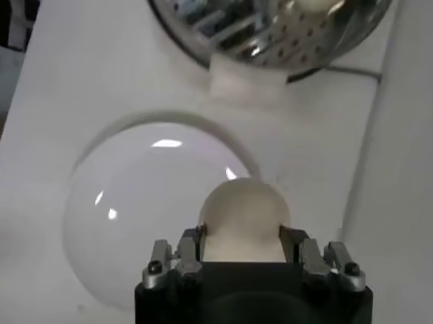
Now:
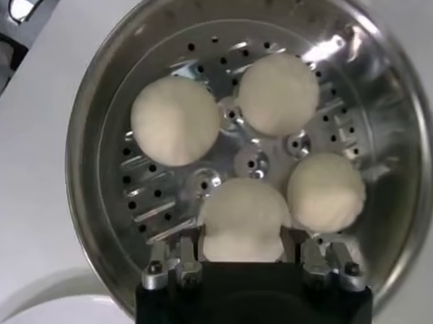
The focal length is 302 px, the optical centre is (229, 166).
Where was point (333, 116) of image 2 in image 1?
out of view
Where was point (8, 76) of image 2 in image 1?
[27, 27]
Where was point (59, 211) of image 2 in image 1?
[113, 71]
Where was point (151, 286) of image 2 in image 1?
on the gripper
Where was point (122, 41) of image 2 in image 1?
out of view
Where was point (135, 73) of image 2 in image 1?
out of view
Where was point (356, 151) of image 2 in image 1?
out of view
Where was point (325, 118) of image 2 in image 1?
out of view
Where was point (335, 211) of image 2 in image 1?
out of view
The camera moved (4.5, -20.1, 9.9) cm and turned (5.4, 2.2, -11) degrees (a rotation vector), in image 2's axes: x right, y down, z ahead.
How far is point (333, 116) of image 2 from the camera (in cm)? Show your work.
In image 1: out of view, so can't triangulate
Depth by eye ≈ 31.9 cm
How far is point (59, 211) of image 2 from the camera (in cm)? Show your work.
In image 1: (113, 71)
Lens distortion: small
Corrected for the turn = (113, 71) rotated by (-5.4, -2.2, 11) degrees = (120, 79)
Parallax in y = 79 − 211 = -132 px
Pixels from centre = 79 − 166 = -87 px
Depth = (focal length × move down − pixels from centre × move ahead) ÷ parallax = (302 × (-20.1) − (-87) × 9.9) ÷ (-132) = (-6070.2 − (-861.3)) ÷ (-132) = -5208.9 ÷ (-132) = 39.5 cm
